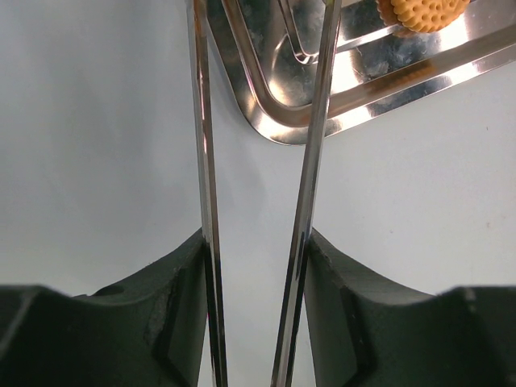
**After spinning the image a half circle, would the silver tray at <384, 72> lie left or right of centre?**
left

**A vertical line starts at the photo's centre and slides sideways. To reach a side edge without ever crossing the silver tray at <384, 72>, which way should it slide, right or left?**
left

